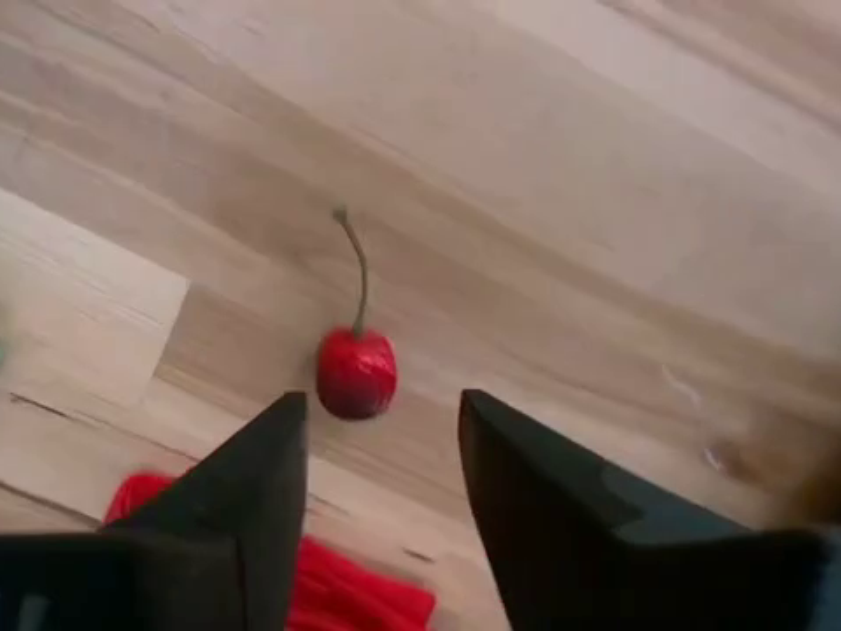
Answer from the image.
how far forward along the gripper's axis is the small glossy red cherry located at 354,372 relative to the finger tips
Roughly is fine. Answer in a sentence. That'd be 3 cm.
